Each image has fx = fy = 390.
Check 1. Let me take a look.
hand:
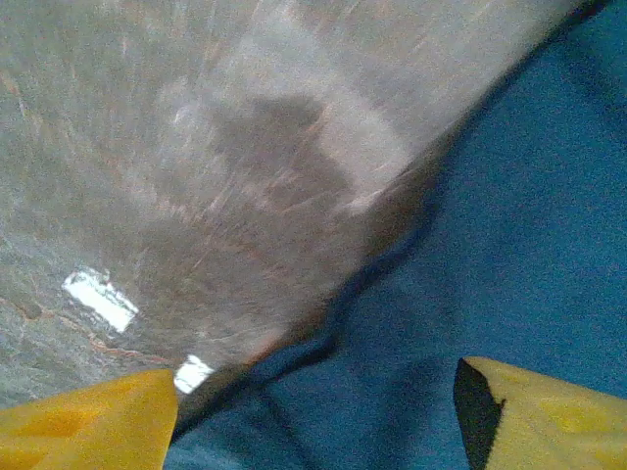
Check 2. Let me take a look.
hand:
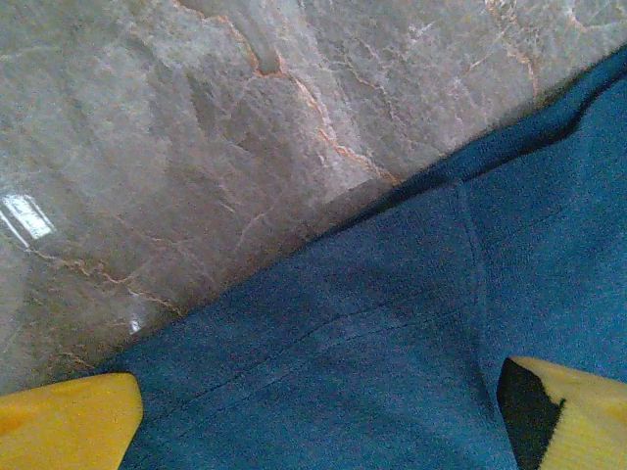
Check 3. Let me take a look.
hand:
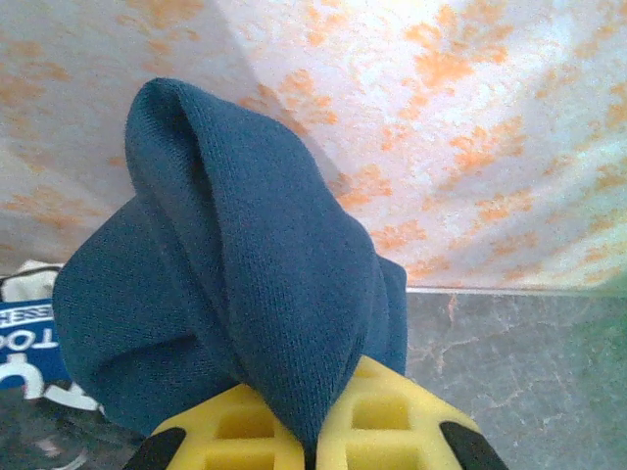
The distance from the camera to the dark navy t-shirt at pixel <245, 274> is 69 mm.
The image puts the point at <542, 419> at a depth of 429 mm.
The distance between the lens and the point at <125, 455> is 240 mm.
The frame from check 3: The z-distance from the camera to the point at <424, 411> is 66 mm.
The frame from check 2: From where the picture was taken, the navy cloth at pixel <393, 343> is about 90 mm away.
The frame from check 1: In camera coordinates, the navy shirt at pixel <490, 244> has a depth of 113 mm.
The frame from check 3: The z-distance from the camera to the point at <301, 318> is 68 mm.
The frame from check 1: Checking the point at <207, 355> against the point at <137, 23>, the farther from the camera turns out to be the point at <207, 355>.
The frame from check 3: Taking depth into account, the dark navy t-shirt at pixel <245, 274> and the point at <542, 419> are 495 mm apart.
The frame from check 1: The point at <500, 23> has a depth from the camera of 102 mm.
